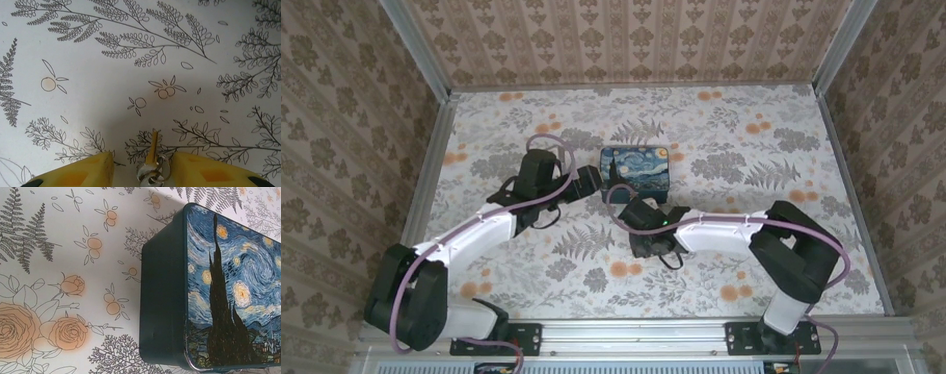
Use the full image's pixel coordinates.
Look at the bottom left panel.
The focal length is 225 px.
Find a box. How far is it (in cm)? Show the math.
Location: (241, 289)
Opposite edges: (224, 371), (228, 218)
Apparent size = √((228 - 224)² + (371 - 218)²) = 153 px
Real size ≈ 12.9 cm
Distance = focal length × real size / apparent size = 225 × 12.9 / 153 = 19.0 cm
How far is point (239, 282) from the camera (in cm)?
19.0
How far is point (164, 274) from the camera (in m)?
0.182
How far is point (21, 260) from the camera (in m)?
0.169
